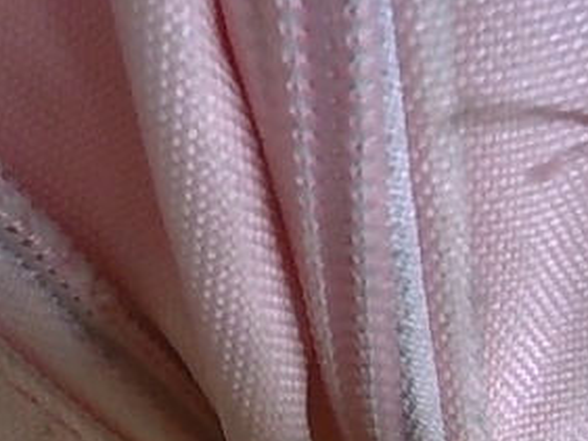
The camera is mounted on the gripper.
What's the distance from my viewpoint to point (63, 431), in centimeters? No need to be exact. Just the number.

9

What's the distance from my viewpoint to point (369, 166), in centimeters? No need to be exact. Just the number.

7

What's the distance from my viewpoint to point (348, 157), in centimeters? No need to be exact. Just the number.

7

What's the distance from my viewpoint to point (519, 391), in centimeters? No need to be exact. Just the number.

9

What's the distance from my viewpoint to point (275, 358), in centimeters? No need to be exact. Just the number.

8

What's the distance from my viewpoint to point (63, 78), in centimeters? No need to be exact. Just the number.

8

